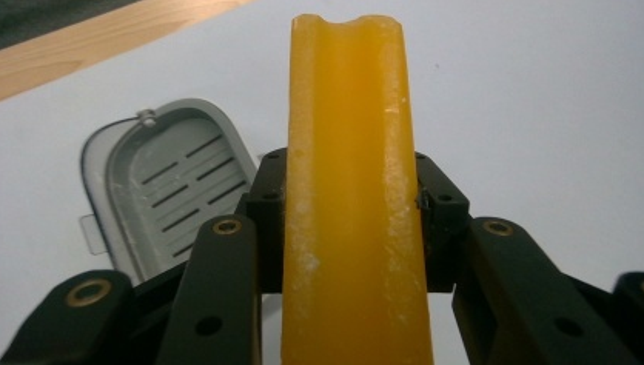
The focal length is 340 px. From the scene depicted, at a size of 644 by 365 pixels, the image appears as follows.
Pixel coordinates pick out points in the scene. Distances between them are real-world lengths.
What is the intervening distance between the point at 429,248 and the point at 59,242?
9.06 inches

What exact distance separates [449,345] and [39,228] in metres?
0.27

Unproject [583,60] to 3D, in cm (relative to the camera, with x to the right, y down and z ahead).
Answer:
(23.2, -10.8, 29.5)

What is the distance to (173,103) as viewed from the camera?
194 millimetres

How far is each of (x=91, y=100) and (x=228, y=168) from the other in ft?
0.43

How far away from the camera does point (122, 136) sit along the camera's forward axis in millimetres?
191

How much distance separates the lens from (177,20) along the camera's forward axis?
0.911ft

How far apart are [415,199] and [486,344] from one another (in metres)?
0.03

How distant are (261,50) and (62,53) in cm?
15.4

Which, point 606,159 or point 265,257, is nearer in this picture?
point 265,257

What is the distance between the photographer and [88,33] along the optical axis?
26.6 cm

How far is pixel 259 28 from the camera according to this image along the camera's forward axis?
0.899 feet

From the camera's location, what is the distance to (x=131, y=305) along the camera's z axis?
60 millimetres

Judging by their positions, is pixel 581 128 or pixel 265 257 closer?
pixel 265 257

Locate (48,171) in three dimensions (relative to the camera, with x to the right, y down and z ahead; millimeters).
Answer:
(-182, -7, 221)

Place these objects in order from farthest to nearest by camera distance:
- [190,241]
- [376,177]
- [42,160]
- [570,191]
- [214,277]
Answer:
[570,191], [42,160], [190,241], [376,177], [214,277]

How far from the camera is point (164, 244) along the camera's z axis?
0.19m

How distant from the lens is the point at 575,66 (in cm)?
29.2

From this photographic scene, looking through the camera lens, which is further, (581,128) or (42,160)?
(581,128)

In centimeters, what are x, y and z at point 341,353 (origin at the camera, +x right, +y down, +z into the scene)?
(0.4, 3.6, 7.0)

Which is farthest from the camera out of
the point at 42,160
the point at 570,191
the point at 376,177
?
the point at 570,191

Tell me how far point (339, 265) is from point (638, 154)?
0.32m

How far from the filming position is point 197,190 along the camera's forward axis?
194mm
